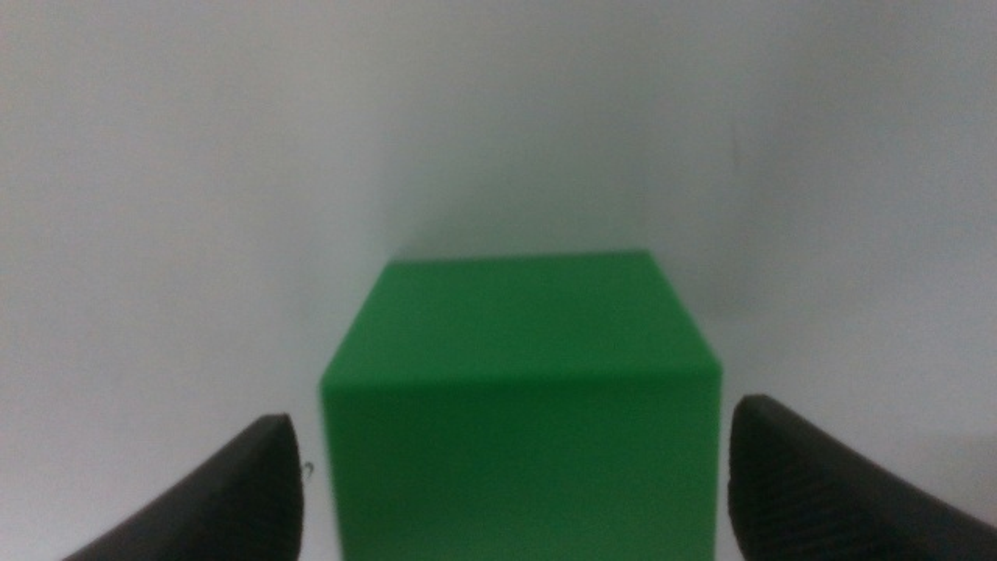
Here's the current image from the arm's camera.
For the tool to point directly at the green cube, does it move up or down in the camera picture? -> up
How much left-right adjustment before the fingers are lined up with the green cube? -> left 2mm
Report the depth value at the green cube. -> around 95mm
